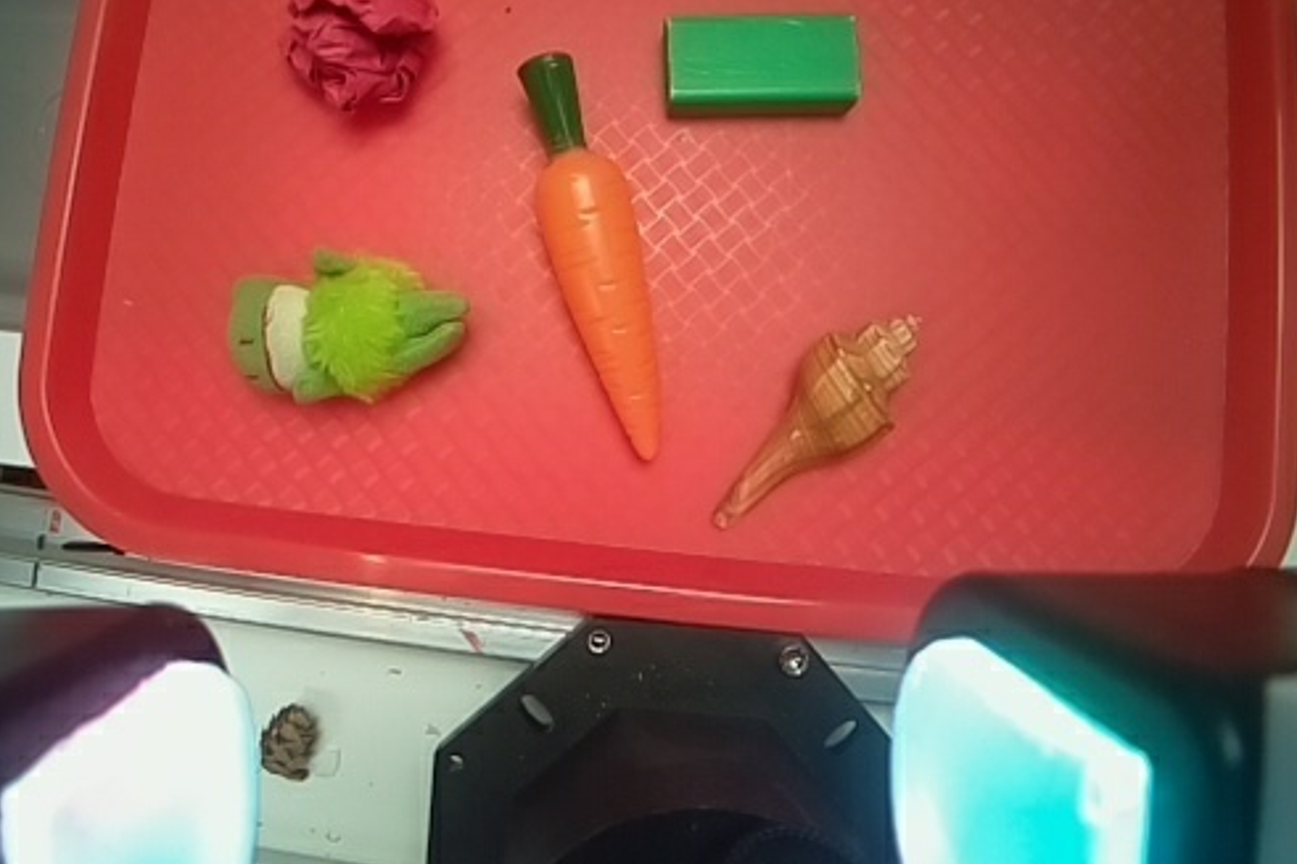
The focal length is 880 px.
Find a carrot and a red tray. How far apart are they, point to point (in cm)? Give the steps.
Carrot: pixel (603, 265), depth ≈ 27.5 cm
Red tray: pixel (1253, 225), depth ≈ 28.5 cm
Difference across the image ≈ 22.7 cm
Depth difference = 28.5 − 27.5 = 1.0 cm
Straight-line distance = √(difference across the image² + depth difference²) = √(22.7² + 1.0²) = 22.7 cm
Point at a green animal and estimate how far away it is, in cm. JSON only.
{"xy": [339, 331], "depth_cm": 26.3}
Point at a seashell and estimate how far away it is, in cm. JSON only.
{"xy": [828, 416], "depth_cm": 27.2}
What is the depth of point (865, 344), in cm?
27.6
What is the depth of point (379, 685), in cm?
29.7
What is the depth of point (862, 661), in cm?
28.1
